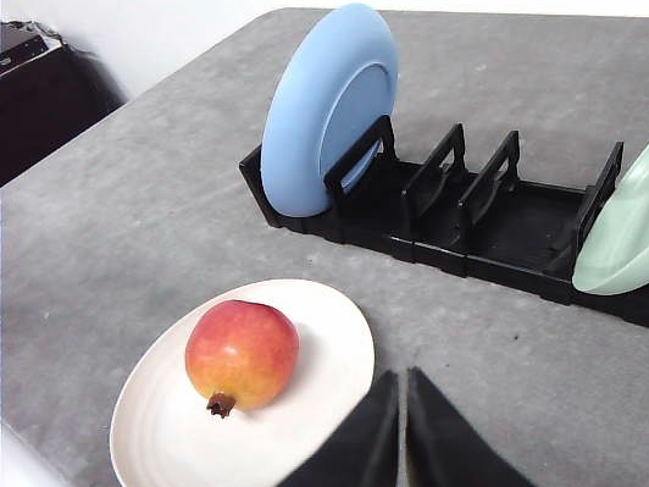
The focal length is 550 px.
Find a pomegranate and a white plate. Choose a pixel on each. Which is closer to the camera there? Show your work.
Pomegranate: pixel (243, 353), depth ≈ 38.2 cm
White plate: pixel (331, 355), depth ≈ 43.8 cm
Compare the depths: 38.2 < 43.8
Answer: pomegranate
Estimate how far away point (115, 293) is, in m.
0.56
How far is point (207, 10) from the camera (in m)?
1.18
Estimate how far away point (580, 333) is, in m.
0.40
